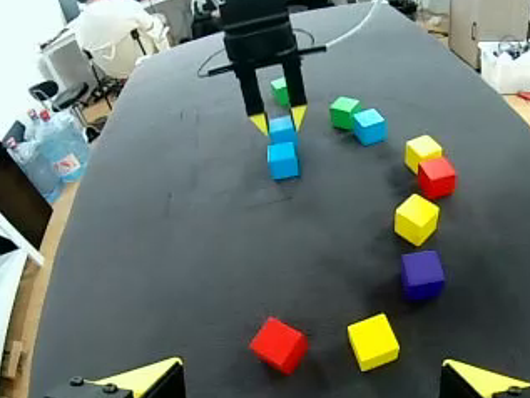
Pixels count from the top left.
Prompt: 4.7 centimeters wide hole, the yellow cube seen at (x=373, y=341) pass or not
Return JSON.
Response: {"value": true}

Prompt: Which is closest to the camera between the red cube seen at (x=278, y=345) and the blue cube seen at (x=370, y=127)? Return JSON.
Response: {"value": "red cube"}

Prompt: How far from the camera would you say the yellow cube seen at (x=373, y=341) is in centimetres? Return JSON.
Response: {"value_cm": 24.6}

Prompt: What is the distance between the blue cube seen at (x=370, y=127) and the yellow cube seen at (x=373, y=341), measured point to point in centimetres? Return JSON.
Response: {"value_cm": 25.9}

